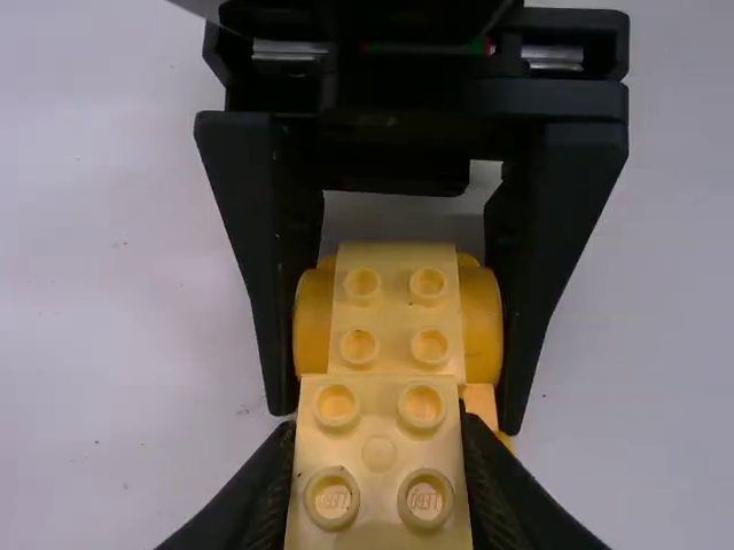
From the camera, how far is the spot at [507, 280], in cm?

It's about 11.5 cm away.

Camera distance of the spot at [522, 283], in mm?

Approximately 106 mm.

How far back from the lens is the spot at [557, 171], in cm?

9.6 cm, roughly.

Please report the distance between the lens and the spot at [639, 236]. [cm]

Looks like 16.4 cm.

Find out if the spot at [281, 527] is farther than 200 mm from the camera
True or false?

False.

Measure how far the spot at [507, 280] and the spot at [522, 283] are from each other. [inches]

My estimate is 0.4 in.

